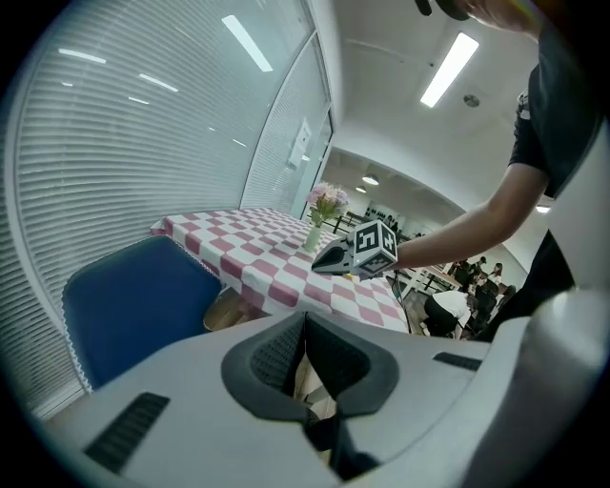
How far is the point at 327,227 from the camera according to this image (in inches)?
140.52

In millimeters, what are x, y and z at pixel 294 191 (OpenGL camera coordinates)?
(-163, 706, -1899)

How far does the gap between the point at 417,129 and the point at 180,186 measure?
4.07 m

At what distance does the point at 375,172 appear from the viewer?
12.178 ft

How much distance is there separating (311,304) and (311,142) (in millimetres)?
1991

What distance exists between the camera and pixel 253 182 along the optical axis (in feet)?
3.27

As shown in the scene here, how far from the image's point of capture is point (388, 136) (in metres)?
2.39

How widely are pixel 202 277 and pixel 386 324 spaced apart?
0.57 metres

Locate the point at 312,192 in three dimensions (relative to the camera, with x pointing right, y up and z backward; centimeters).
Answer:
(2.4, 19.1, -52.6)

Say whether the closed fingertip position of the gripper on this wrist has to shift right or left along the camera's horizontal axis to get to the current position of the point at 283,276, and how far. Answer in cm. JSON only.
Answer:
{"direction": "left", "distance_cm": 7.7}

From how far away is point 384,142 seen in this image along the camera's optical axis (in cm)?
244.7

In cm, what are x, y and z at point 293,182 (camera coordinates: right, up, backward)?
(-16.2, 76.0, -173.1)

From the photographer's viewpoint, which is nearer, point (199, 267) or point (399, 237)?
point (199, 267)

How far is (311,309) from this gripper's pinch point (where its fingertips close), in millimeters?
284

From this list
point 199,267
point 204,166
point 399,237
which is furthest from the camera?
point 399,237

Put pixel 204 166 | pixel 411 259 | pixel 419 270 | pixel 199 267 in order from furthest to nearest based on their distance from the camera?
1. pixel 419 270
2. pixel 204 166
3. pixel 199 267
4. pixel 411 259

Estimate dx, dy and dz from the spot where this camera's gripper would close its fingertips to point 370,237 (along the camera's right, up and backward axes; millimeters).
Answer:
(112, 62, -144)

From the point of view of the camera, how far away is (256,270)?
41.2 centimetres

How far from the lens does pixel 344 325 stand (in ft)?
0.27

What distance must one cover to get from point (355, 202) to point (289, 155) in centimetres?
340.3

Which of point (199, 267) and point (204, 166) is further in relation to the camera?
point (204, 166)

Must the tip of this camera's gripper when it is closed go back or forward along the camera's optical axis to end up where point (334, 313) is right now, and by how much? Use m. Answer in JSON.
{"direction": "forward", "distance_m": 0.245}

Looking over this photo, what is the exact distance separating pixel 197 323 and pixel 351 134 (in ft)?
11.96

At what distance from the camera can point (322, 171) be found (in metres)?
2.82

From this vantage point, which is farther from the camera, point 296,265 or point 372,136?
point 372,136

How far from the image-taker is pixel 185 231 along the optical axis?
43.9cm

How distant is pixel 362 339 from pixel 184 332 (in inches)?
20.00
